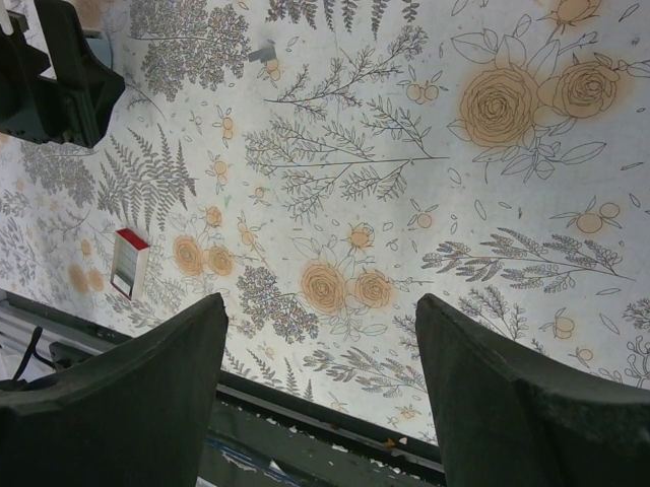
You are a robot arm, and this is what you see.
Tell me how much more distant point column 409, row 349 is than point column 433, row 311. Use cm. A rough figure will do. 18
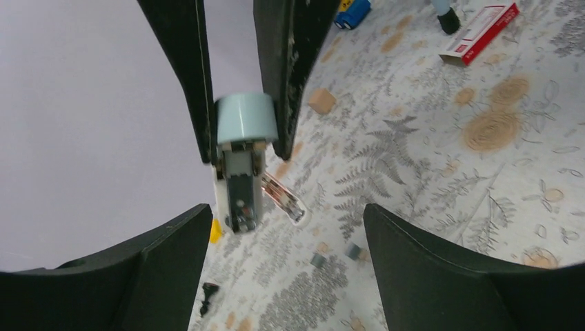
Tell me how much more distant point column 537, row 209 is than point column 386, row 259. Use cm. A rough figure will do. 8
